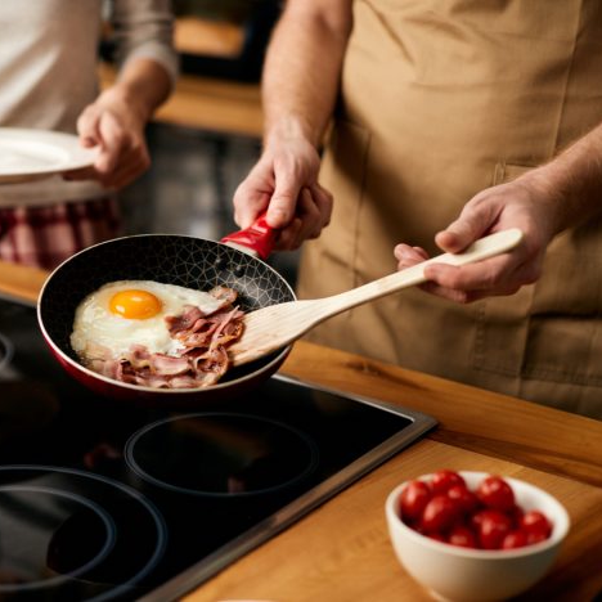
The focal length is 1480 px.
(1) What's the length of the vector from the frying pan near (166, 269) to the fried egg near (133, 317)? [m]
Solution: 0.08
(2) Camera distance of the wooden spatula near (318, 310)? [m]
Solution: 1.15
(3) camera to the frying pan near (166, 269) distance pls
[m]
Solution: 1.31
